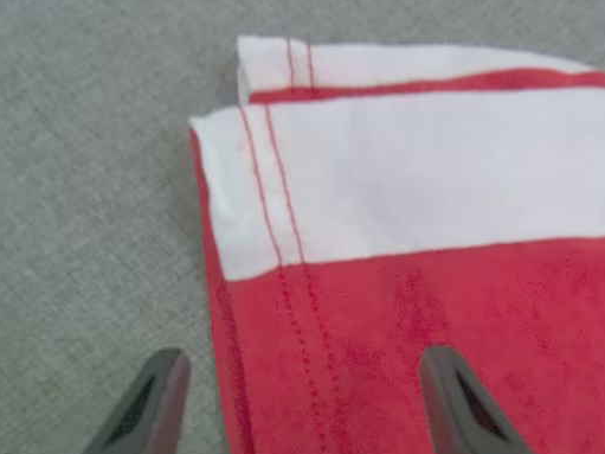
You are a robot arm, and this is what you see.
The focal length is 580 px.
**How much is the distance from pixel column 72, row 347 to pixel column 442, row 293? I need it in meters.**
0.095 m

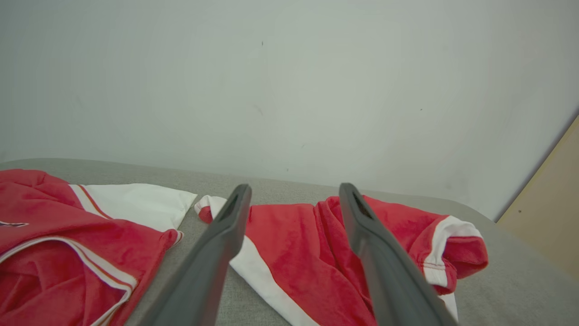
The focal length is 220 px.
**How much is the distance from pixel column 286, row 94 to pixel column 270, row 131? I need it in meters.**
0.113 m

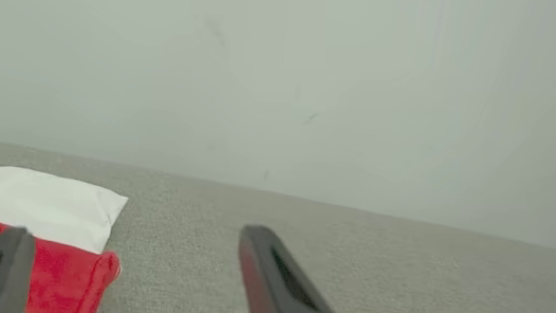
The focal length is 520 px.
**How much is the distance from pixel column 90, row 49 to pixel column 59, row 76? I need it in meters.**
0.051 m

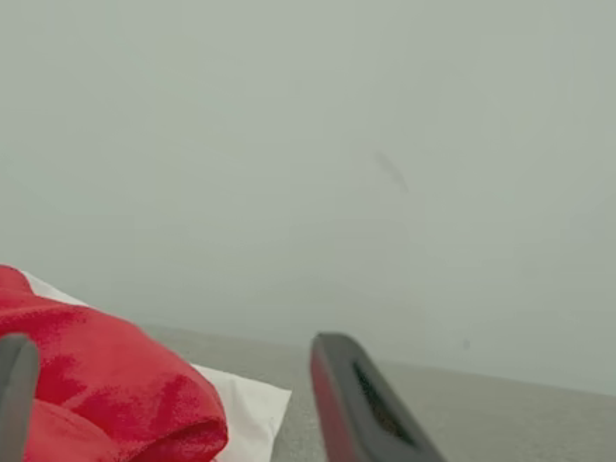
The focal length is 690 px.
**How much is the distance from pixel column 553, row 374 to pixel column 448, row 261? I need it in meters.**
0.171 m

